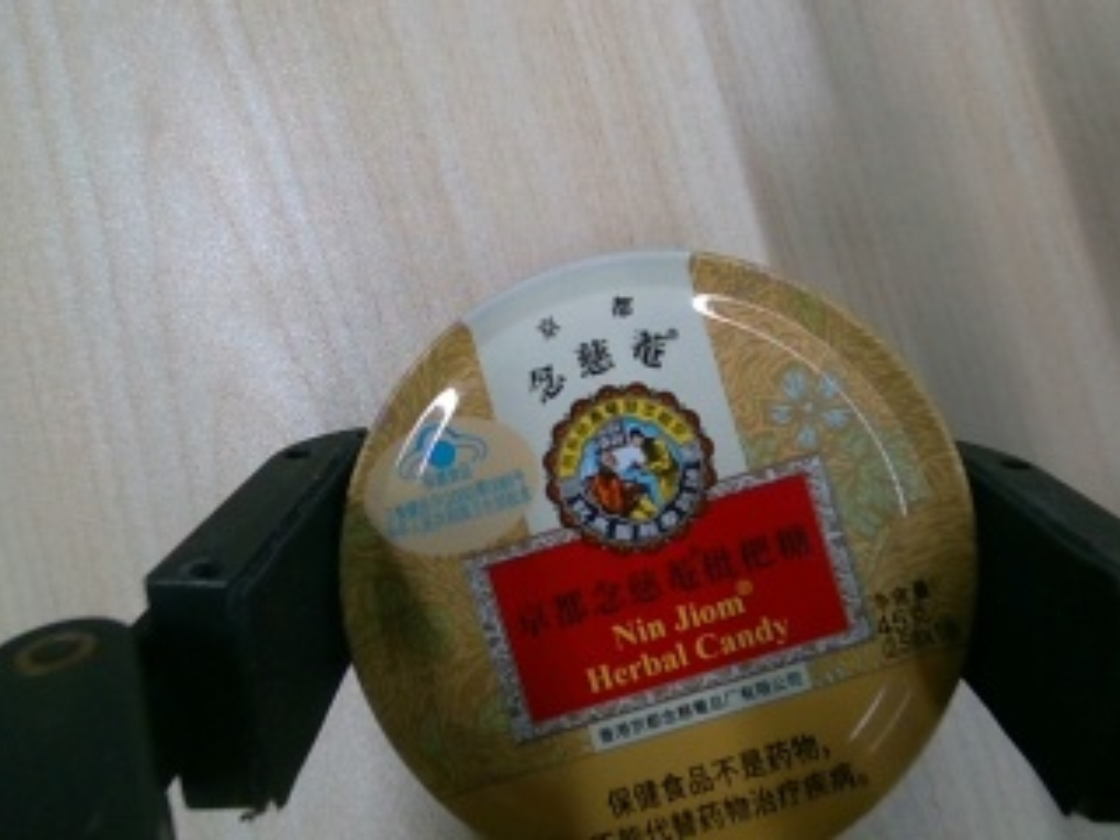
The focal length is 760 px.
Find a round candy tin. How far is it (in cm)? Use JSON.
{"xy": [656, 568], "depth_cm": 8.3}
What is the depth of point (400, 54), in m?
0.11
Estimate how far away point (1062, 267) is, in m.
0.11
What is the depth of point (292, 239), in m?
0.11
